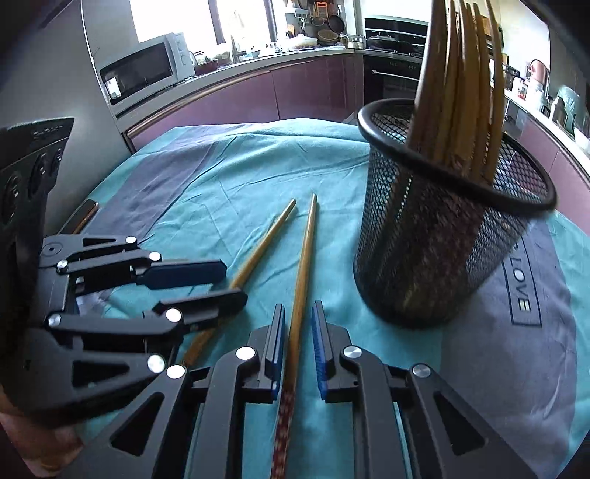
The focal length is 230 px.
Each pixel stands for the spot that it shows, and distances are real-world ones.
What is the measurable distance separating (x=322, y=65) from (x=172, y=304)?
1.730m

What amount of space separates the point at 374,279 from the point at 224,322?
0.092 meters

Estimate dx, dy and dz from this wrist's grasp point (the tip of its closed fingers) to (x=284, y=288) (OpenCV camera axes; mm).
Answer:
(-8, -16, 12)

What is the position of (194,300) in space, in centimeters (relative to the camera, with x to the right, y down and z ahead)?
(-5.2, 2.3, 10.6)

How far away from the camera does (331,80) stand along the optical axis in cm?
135.1

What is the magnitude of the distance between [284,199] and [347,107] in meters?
2.223

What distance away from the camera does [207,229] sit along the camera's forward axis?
18.3 centimetres

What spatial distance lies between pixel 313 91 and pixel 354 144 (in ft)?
4.466

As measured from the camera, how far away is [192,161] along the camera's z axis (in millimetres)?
258

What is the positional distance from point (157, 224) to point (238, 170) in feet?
0.337

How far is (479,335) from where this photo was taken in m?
0.101

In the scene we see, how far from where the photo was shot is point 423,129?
0.282 ft

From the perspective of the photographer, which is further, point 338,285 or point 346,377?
point 338,285

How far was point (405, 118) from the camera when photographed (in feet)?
0.298

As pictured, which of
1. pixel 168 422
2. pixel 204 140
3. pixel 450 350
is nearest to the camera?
pixel 168 422

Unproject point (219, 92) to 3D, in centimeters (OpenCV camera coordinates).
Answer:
(-27.8, -59.4, 63.6)

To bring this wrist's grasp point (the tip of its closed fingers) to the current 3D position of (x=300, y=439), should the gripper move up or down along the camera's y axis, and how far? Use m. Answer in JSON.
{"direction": "down", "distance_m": 0.057}

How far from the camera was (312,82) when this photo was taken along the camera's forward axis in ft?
3.731

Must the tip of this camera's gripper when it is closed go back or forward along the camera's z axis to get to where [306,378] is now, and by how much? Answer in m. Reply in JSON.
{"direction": "back", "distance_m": 0.022}

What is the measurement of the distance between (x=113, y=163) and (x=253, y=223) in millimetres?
467

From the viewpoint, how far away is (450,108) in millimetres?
76

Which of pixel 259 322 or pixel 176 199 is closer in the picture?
pixel 259 322

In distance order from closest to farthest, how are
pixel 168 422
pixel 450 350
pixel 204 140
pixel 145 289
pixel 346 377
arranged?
1. pixel 168 422
2. pixel 346 377
3. pixel 450 350
4. pixel 145 289
5. pixel 204 140

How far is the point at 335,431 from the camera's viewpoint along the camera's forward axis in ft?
0.288

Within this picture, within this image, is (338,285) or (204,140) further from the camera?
(204,140)

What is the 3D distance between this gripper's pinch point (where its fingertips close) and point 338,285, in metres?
0.032

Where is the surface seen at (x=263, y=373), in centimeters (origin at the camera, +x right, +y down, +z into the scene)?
(-1.2, 4.2, 7.3)
